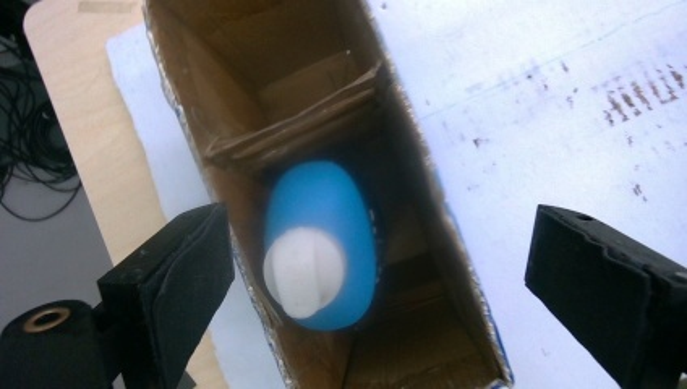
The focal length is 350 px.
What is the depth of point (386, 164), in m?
0.325
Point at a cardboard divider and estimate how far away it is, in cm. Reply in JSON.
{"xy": [292, 125], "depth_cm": 18.5}
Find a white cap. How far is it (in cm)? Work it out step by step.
Pixel: (303, 271)
Endpoints: (280, 235), (330, 301)
Apparent size = sqrt((330 - 280)^2 + (301 - 235)^2) = 83 px
Real size: about 3.2 cm
Depth = focal length * real size / apparent size = 350 * 3.2 / 83 = 13.5 cm
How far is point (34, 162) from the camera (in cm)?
104.9
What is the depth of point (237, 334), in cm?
34.0
